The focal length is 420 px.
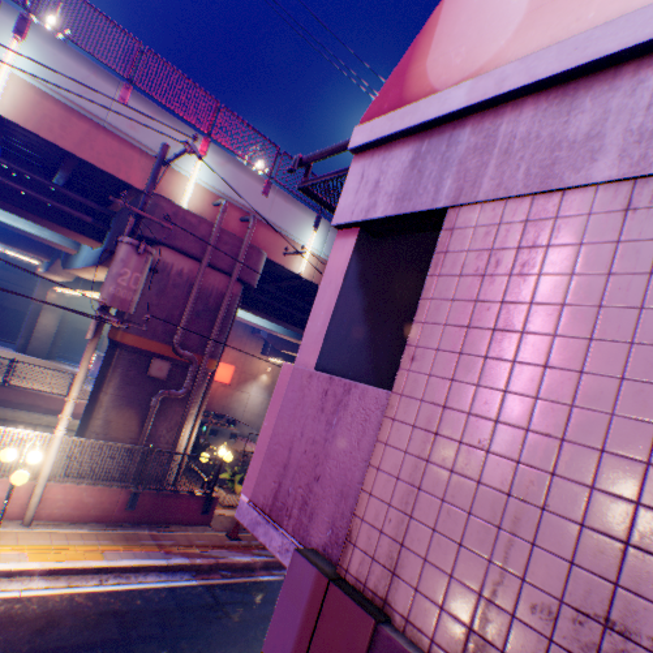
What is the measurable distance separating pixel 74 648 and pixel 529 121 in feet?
31.4

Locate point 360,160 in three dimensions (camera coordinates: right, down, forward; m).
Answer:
(0.26, -1.24, 3.27)

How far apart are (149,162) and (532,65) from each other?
13191mm

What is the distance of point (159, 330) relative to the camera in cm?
1294

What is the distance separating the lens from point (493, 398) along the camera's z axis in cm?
186

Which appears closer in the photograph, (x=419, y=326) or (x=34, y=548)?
(x=419, y=326)

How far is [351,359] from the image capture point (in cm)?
318

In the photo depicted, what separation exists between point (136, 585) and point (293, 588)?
911cm

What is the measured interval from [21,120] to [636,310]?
558 inches

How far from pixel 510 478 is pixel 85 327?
5527cm

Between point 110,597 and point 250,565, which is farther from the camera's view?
point 250,565

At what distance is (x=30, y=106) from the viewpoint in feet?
37.1

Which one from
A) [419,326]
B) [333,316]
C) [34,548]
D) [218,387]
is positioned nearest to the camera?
[419,326]

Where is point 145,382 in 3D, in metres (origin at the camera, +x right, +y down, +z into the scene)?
(-5.60, 1.78, 12.83)

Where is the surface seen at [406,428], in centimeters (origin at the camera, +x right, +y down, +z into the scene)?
(42, 54, 214)

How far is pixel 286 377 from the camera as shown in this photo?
3.16 m

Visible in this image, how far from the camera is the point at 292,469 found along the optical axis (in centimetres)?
274

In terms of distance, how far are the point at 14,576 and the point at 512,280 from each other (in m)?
10.7

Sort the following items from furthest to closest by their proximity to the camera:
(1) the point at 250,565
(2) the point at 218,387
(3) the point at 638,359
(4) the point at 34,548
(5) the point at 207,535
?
(2) the point at 218,387
(5) the point at 207,535
(1) the point at 250,565
(4) the point at 34,548
(3) the point at 638,359

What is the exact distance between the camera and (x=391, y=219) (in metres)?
2.83

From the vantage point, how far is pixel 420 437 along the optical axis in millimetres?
2060

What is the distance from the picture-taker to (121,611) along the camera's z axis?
26.2ft
